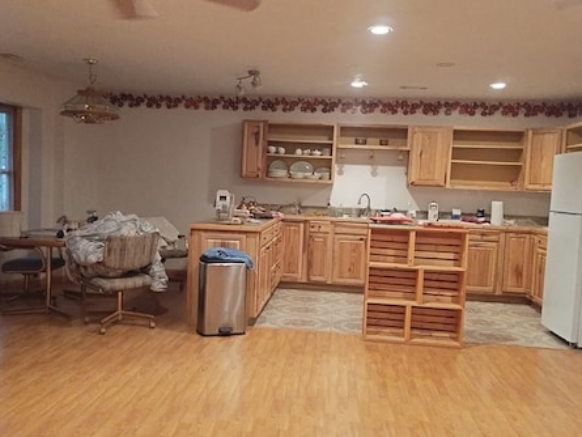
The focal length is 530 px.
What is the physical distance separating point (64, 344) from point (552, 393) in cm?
359

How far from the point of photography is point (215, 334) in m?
4.55

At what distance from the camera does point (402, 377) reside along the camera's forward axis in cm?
377

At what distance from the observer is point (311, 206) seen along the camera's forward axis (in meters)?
7.21

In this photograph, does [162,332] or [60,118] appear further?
[60,118]

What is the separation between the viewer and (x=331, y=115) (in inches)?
278

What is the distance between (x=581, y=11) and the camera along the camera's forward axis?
10.8 ft

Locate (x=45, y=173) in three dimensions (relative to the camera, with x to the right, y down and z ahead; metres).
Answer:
(-2.94, -0.54, 6.23)

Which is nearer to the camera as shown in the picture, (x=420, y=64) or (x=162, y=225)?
(x=420, y=64)

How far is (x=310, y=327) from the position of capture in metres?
5.00

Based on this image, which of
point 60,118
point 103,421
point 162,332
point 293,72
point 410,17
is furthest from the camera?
point 60,118

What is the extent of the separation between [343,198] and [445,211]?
4.43 feet

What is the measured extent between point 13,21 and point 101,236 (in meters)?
1.77

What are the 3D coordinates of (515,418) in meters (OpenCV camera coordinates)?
(1.32, 1.18, 3.17)

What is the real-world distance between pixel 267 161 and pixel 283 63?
220 cm

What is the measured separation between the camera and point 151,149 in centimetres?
721

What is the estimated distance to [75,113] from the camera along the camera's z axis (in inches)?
188

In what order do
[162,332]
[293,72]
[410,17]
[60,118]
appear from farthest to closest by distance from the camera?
[60,118] → [293,72] → [162,332] → [410,17]

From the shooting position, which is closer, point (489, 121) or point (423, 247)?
point (423, 247)

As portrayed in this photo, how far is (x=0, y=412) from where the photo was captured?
9.47 ft

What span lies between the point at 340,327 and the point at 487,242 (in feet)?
8.01

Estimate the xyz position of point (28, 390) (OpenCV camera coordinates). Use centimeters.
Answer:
(-162, 106, 321)

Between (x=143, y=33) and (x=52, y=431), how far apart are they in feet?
9.54
